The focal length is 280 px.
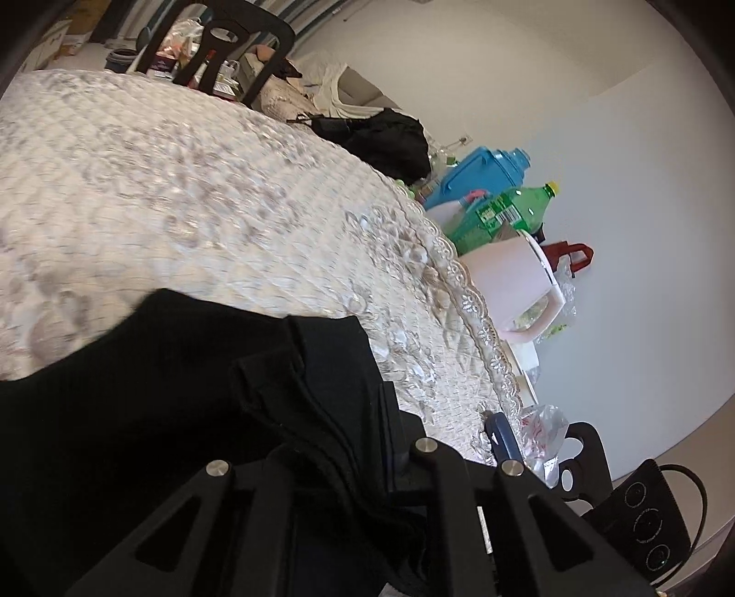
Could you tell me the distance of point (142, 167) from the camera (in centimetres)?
16.0

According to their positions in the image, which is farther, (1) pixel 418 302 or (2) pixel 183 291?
(1) pixel 418 302

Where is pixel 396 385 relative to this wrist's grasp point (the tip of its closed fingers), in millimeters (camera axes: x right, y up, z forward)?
(32, -34, 144)

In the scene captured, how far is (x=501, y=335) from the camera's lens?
0.422 m

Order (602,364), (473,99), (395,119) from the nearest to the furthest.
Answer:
(602,364) → (395,119) → (473,99)

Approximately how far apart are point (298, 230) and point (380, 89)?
2501 millimetres

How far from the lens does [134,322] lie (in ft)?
0.353

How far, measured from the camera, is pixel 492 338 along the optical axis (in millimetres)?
404

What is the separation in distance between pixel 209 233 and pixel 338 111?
2.317 meters

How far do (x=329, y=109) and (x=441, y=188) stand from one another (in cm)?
192.3

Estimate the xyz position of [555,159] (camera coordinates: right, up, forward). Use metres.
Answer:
(0.756, 0.624, 0.801)

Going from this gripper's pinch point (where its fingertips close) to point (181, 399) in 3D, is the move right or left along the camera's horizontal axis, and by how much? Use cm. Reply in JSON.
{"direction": "left", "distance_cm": 9.0}

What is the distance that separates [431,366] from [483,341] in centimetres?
11.8

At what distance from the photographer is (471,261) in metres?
0.417

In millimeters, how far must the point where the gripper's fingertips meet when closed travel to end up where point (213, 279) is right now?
132

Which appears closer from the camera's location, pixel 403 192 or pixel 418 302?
pixel 418 302

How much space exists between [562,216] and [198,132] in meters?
1.014

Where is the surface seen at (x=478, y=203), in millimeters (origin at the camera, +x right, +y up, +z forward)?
(227, 224, 497)

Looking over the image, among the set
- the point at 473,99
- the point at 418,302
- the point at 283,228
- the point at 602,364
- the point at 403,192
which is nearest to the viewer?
the point at 283,228

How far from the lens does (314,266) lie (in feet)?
0.906

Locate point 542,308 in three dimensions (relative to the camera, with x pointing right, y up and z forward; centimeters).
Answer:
(33.6, 1.5, 45.7)

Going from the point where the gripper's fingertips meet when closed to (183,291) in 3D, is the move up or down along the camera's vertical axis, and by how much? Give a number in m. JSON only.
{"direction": "up", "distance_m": 0.051}

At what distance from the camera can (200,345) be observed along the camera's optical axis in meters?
0.133

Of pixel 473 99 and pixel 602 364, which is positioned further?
pixel 473 99

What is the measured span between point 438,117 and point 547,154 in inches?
50.50

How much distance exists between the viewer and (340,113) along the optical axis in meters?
1.854

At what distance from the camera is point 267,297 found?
0.211 m
